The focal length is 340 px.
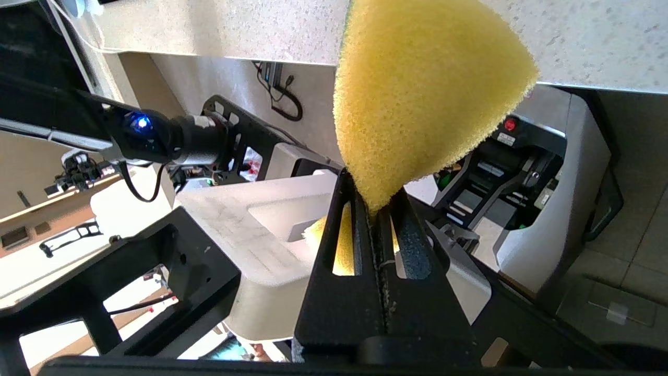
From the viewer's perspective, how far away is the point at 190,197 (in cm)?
29.1

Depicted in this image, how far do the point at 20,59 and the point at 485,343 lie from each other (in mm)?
1472

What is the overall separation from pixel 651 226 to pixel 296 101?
150.9cm

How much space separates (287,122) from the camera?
6.447ft

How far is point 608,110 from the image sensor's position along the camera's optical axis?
85.8 centimetres

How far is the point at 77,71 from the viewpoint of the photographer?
116.6 cm

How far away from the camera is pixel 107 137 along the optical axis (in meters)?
0.448

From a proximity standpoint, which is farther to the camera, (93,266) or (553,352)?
(553,352)

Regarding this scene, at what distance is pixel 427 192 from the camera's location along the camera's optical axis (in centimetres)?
112.8

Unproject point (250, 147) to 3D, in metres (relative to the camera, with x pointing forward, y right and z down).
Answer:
(0.576, -0.146, -0.069)

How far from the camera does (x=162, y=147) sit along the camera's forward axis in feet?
1.679

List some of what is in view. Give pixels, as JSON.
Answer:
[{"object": "sponge", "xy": [428, 89]}]

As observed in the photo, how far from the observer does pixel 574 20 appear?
203 millimetres

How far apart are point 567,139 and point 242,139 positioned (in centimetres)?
72.5

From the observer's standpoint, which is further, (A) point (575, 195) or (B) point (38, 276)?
(B) point (38, 276)

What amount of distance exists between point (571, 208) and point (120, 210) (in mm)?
1705

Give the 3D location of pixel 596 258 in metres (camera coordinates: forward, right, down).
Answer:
(1.048, 0.819, 0.223)
